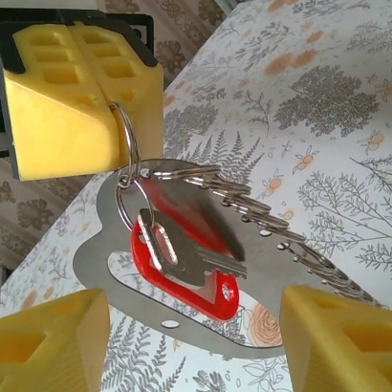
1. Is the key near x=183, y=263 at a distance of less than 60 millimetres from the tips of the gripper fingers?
Yes
